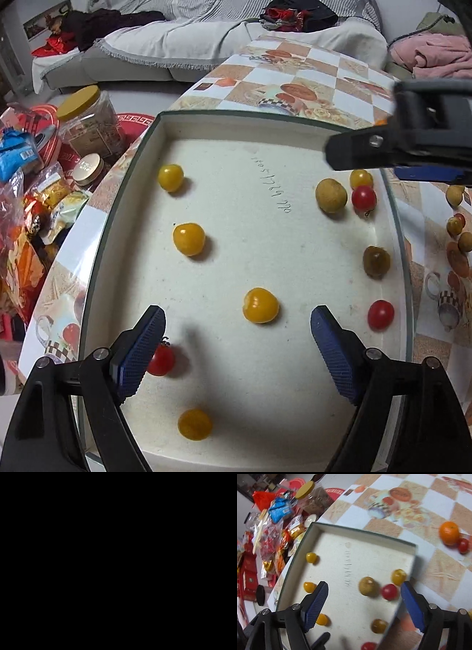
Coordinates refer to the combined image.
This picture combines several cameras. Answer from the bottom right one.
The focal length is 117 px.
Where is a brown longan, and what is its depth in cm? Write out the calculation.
Pixel: (368, 586)
Endpoints: (368, 576), (368, 596)
Span in pixels = 596 - 576 = 20 px
True span ≈ 2.9 cm
Distance = focal length × true span / span in pixels = 117 × 2.9 / 20 = 17.0 cm
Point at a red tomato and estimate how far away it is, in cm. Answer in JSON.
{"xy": [389, 591], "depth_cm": 14.5}
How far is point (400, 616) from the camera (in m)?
0.147
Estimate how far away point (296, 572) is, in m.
0.218
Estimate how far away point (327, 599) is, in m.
0.186
